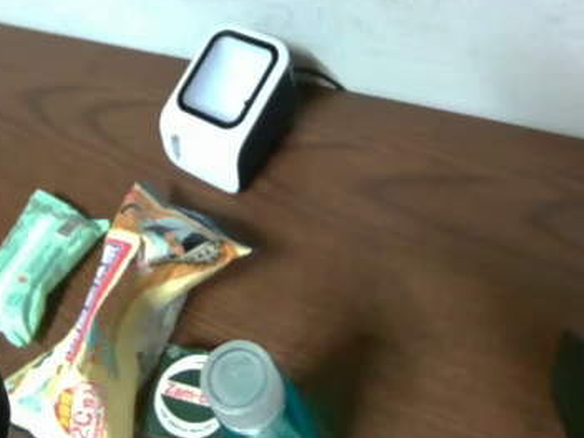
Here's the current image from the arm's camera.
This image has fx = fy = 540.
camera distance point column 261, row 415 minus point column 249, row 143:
-8.6 inches
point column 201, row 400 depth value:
14.4 inches
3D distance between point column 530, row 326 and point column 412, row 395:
3.9 inches
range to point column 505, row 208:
17.5 inches
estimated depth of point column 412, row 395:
14.8 inches
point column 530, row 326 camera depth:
15.5 inches
